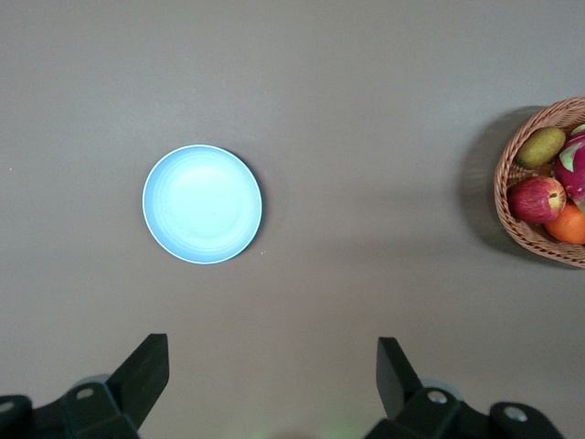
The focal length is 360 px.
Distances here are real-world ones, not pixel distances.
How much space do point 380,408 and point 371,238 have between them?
0.336m

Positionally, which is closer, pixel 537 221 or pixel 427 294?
pixel 537 221

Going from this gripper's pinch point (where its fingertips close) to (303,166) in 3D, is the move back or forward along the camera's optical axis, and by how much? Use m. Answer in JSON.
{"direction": "forward", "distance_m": 0.432}

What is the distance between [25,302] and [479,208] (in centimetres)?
83.4

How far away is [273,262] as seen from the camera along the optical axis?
0.627 metres

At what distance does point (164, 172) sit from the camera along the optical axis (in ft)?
1.923

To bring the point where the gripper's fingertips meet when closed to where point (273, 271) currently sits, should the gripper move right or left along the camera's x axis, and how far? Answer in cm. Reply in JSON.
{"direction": "left", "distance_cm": 2.8}

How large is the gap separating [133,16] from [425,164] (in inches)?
20.79

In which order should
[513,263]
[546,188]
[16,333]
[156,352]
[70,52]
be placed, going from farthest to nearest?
1. [16,333]
2. [513,263]
3. [70,52]
4. [546,188]
5. [156,352]

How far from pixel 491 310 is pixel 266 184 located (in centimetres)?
46.3

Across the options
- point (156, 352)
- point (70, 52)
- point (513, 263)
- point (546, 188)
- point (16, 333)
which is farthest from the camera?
point (16, 333)

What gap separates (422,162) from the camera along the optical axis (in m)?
0.592

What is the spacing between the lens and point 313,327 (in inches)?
25.54

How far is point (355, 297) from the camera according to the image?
2.089 ft

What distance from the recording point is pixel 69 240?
0.626m

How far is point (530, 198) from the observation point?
1.713ft

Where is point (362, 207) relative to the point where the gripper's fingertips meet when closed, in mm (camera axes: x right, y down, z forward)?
(125, -90, 443)

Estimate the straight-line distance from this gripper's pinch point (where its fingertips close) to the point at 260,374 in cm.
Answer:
55.4

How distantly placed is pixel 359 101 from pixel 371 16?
131 millimetres

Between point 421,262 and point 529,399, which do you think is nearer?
point 421,262

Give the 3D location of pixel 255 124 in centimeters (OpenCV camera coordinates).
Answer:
(-6.6, -16.3, 58.5)

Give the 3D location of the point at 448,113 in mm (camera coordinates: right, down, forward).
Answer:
(250, -179, 576)

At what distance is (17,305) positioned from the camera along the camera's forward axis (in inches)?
25.60

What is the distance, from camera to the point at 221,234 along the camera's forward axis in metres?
0.611

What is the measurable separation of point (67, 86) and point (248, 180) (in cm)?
33.6

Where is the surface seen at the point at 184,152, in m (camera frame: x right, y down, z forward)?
(-0.181, -0.116, 0.575)

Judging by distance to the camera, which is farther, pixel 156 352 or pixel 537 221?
pixel 537 221
